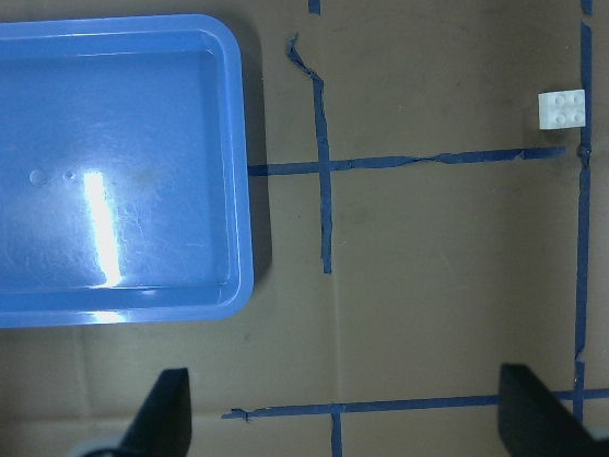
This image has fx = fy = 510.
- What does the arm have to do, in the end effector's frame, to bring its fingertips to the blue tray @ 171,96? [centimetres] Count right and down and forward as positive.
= (-13.3, -11.8, 30.7)
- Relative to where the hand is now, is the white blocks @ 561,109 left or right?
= right
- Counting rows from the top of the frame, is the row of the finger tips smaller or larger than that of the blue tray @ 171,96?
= larger
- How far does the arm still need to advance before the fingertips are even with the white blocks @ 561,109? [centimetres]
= 28.5
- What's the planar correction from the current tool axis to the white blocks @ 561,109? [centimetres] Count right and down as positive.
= (20.9, -10.5)
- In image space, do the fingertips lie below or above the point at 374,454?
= above
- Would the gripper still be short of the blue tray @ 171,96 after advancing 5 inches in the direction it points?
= yes
